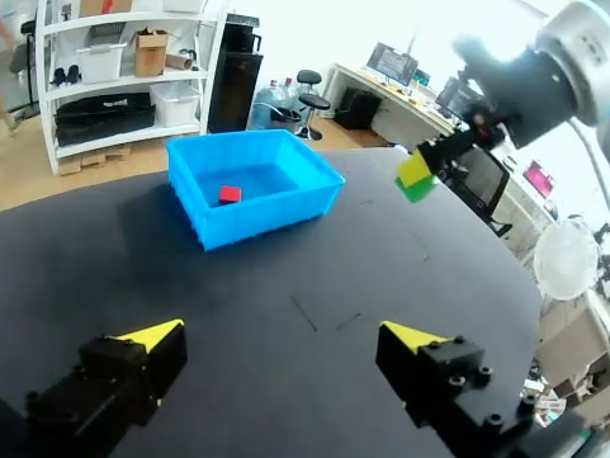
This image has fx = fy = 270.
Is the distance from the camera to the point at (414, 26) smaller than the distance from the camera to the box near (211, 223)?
No.

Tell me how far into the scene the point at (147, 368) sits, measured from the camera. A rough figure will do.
0.06 m.

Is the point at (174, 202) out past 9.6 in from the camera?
Yes.

